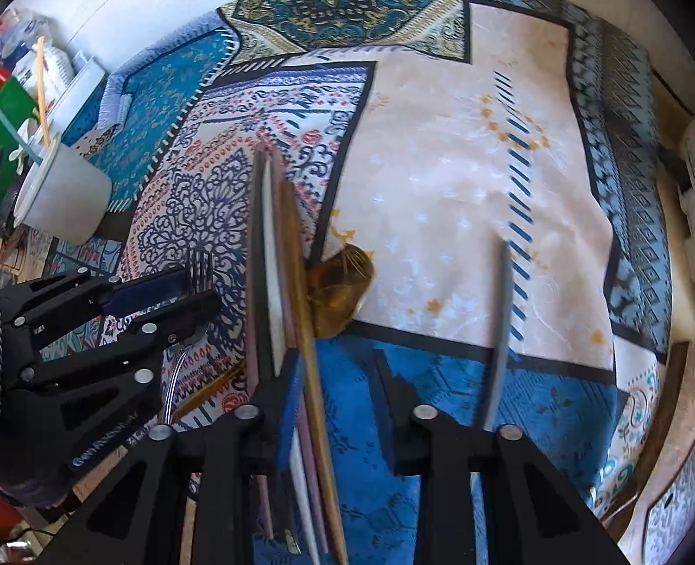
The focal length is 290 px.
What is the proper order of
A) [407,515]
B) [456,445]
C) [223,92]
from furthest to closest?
[223,92] → [407,515] → [456,445]

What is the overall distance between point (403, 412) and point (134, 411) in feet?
0.287

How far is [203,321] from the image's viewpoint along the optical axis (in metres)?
0.130

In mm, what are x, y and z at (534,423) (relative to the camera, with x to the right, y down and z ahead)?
(92, 68, 105)

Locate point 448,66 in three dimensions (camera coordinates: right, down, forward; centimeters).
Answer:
(8.2, -16.8, 16.6)

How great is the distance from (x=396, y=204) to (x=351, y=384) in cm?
9.3

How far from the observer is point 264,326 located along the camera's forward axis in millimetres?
131

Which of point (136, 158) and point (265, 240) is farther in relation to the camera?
point (136, 158)

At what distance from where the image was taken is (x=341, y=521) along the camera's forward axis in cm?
10.6

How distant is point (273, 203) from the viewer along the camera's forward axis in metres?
0.146

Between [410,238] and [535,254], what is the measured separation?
2.68 inches

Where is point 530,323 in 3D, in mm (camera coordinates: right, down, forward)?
(90, 19, 118)

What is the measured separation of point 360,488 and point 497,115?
22.5cm

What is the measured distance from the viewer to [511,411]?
0.110 metres

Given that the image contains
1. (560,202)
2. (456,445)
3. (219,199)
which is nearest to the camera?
(456,445)

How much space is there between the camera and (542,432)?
102 mm

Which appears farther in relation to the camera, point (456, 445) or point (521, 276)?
point (521, 276)

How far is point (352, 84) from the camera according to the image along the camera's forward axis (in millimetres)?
176

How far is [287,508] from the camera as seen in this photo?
0.099 meters

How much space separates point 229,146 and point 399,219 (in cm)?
13.6

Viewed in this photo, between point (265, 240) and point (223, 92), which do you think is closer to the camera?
point (265, 240)

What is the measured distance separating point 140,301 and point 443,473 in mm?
158

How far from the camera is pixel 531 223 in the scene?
0.128m
